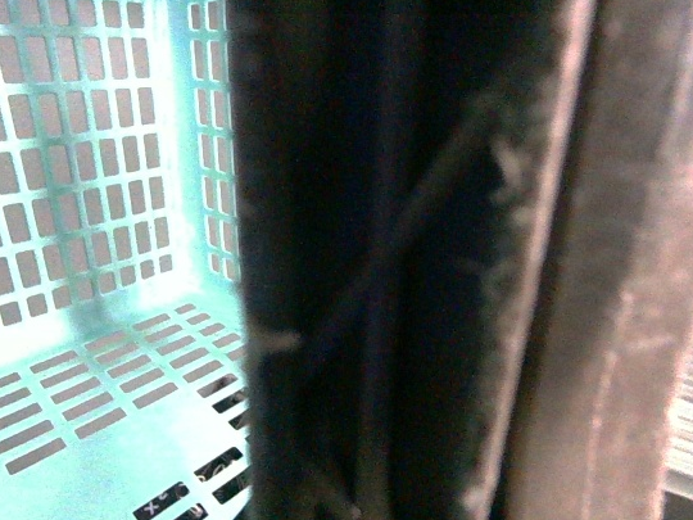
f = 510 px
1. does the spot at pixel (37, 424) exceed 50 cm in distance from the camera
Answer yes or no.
no
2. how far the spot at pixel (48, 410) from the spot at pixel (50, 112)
15.6 cm
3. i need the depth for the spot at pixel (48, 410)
26.6 cm
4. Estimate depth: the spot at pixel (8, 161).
26.4 cm
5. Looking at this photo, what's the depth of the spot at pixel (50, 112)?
27.1 cm
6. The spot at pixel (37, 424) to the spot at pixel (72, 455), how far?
3.0 cm
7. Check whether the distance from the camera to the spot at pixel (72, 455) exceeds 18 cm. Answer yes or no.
yes
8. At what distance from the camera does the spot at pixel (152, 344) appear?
31.4 cm
